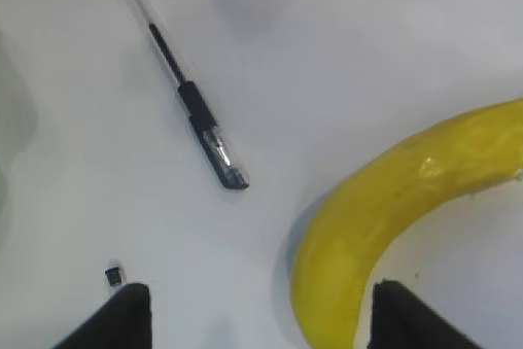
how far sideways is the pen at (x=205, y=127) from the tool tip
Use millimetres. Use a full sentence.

The side-to-side move that centers the gripper on the pen at (x=205, y=127) is 28 mm to the left.

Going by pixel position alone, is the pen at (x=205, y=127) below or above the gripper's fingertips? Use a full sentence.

In the camera image, the pen at (x=205, y=127) is above the gripper's fingertips.

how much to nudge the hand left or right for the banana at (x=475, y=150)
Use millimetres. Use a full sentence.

The left/right gap between the gripper fingers and the banana at (x=475, y=150) measures 93 mm to the right.

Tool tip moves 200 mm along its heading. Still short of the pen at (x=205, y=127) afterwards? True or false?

false

